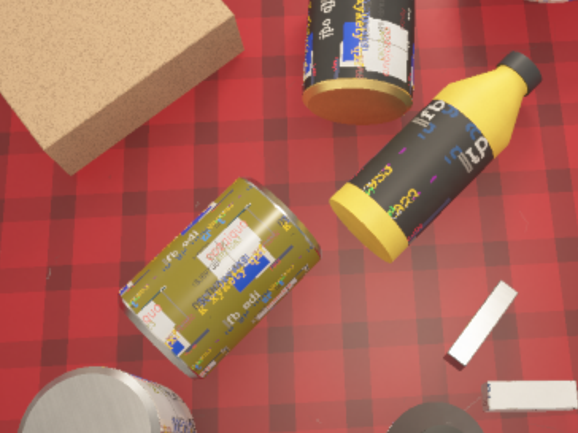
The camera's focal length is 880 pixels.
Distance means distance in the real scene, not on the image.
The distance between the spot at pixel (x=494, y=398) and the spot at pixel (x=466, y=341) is 1.5 in.
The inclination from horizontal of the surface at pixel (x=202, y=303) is 20 degrees.
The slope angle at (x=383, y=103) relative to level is 90 degrees.
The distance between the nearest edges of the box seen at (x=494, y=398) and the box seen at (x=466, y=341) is 0.6 in.
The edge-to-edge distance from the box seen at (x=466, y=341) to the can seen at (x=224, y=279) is 3.8 in.
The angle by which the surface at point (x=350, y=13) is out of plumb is 80 degrees.
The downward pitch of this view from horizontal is 74 degrees.
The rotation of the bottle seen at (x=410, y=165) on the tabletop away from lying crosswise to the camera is 44 degrees.
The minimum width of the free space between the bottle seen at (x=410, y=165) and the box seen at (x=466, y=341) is 2.2 in.
